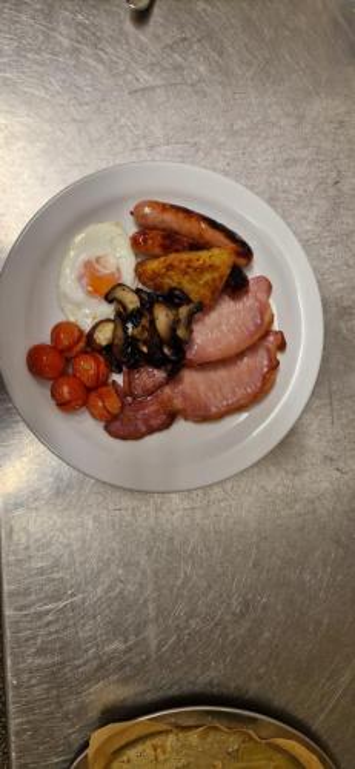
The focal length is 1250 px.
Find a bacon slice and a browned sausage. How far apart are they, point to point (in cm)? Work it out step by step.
Bacon slice: at (205, 391), depth ≈ 106.1 cm
Browned sausage: at (191, 226), depth ≈ 105.5 cm
Difference in the image plane ≈ 13.9 cm
Depth difference = 106.1 - 105.5 = 0.6 cm
Straight-line distance = √(difference in the image plane² + depth difference²) = √(13.9² + 0.6²) = 13.9 cm
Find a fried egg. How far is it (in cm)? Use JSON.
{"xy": [94, 271], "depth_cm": 106.2}
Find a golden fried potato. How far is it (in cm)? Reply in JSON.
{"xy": [189, 272], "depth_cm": 104.3}
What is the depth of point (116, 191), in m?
1.059
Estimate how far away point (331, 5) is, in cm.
115.4
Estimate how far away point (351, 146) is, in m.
1.151
